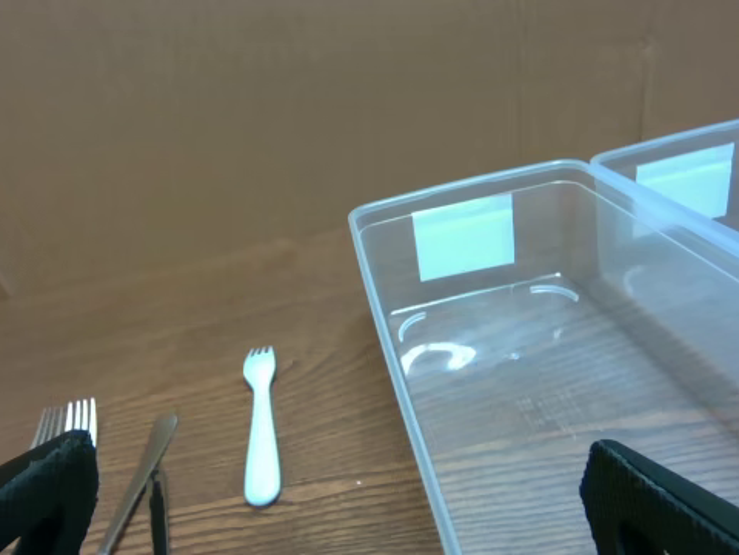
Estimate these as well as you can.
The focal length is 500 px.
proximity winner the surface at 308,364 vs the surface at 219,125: the surface at 308,364
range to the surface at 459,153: 59.8 centimetres
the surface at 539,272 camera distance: 43.8 centimetres
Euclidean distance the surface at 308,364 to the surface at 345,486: 12.2 centimetres
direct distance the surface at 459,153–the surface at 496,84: 8.4 centimetres
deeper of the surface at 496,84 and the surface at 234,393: the surface at 496,84
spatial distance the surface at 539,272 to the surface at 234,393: 27.3 centimetres
